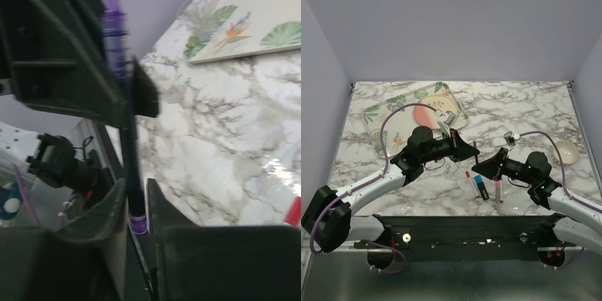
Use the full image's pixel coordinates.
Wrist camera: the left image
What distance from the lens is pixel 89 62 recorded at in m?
0.102

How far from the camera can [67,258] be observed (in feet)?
0.158

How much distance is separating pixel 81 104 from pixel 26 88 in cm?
4.1

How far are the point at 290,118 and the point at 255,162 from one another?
0.070 m

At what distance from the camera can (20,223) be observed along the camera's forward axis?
70.8 centimetres

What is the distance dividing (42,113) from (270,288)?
780mm

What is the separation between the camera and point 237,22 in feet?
1.525

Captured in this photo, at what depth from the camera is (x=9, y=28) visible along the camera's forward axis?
12.3cm

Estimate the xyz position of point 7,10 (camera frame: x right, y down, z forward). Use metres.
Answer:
(-0.071, -0.069, 0.120)

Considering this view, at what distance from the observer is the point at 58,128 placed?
764 millimetres

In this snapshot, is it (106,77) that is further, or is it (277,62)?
(277,62)

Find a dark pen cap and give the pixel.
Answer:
[132,157]

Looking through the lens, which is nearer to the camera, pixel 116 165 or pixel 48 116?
pixel 116 165

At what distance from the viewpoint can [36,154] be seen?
441 mm

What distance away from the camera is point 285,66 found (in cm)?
35.0

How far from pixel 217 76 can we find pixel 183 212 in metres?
0.397

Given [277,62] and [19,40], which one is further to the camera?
[277,62]

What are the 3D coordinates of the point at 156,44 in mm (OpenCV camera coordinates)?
(16, -290, 671)
